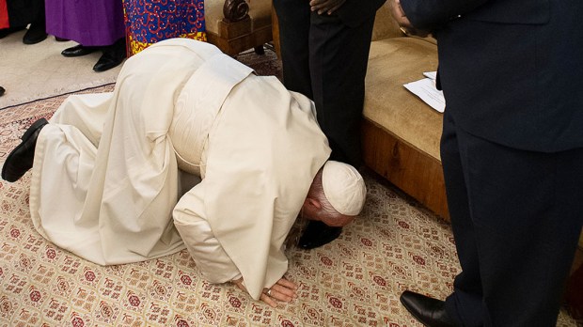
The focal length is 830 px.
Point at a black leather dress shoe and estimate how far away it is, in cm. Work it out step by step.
Pixel: (318, 235)
Edge pixels: (298, 241), (341, 227)
Size in the image = √((341 − 298)² + (241 − 227)²) = 45 px
True size ≈ 18.0 cm
Distance = focal length × true size ÷ size in the image = 830 × 18.0 ÷ 45 = 332.0 cm
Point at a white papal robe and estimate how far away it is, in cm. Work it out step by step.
Pixel: (191, 134)
Edge pixels: (33, 174), (326, 157)
Size in the image = √((326 − 33)² + (174 − 157)²) = 293 px
True size ≈ 105.3 cm
Distance = focal length × true size ÷ size in the image = 830 × 105.3 ÷ 293 = 298.3 cm
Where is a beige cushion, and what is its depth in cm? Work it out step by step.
Pixel: (398, 98)
Edge pixels: (389, 38), (420, 150)
Size in the image = √((420 − 389)² + (150 − 38)²) = 116 px
True size ≈ 45.5 cm
Distance = focal length × true size ÷ size in the image = 830 × 45.5 ÷ 116 = 325.6 cm
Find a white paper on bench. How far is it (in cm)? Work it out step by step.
Pixel: (428, 91)
Edge pixels: (417, 81), (445, 108)
Size in the image = √((445 − 417)² + (108 − 81)²) = 39 px
True size ≈ 14.8 cm
Distance = focal length × true size ÷ size in the image = 830 × 14.8 ÷ 39 = 315.0 cm
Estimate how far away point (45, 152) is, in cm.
319.4
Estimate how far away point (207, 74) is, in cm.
293.8
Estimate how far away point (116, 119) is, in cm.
302.2
